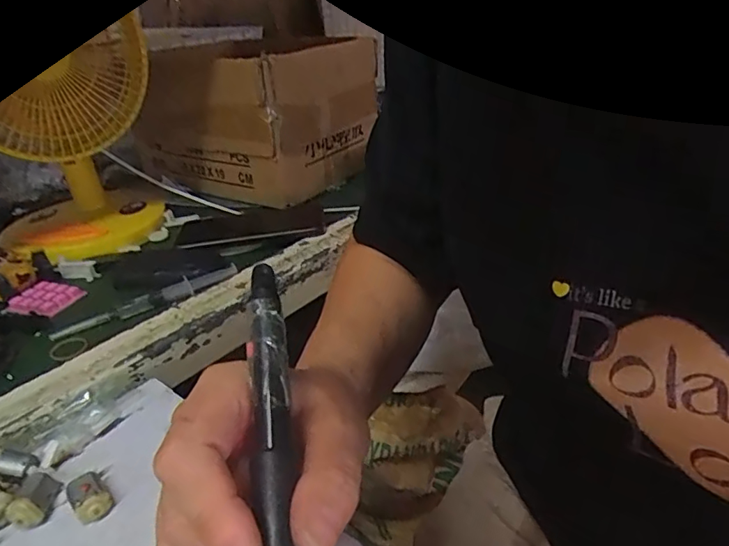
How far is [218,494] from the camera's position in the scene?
16.6 centimetres

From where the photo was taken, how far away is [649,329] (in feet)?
0.68

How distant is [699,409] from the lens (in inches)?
7.79

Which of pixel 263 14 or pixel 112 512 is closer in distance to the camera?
pixel 112 512

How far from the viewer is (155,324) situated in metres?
0.46

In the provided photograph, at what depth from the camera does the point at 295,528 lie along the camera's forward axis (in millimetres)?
165

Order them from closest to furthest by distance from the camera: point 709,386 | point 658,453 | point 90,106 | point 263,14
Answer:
1. point 709,386
2. point 658,453
3. point 90,106
4. point 263,14

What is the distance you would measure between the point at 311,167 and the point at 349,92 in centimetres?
11.7

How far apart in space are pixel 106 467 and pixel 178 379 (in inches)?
4.50

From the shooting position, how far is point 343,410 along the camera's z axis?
0.22 metres

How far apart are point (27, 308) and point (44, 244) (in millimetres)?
101

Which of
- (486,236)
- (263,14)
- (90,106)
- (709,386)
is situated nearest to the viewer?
(709,386)

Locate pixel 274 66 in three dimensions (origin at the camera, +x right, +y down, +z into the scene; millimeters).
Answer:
(-102, -235, 603)

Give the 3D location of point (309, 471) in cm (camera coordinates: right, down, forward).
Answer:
(-1.9, 6.8, 18.1)

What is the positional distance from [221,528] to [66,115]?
545 millimetres

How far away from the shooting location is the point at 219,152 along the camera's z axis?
0.70m

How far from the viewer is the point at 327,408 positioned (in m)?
0.22

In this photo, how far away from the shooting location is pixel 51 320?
499 mm

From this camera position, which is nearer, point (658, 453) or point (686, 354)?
point (686, 354)

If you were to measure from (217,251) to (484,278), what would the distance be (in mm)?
338

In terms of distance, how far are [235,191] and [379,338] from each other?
1.405 feet

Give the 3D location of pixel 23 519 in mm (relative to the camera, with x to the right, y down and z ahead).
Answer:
(-197, 143, 307)

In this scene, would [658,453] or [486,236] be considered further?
[486,236]
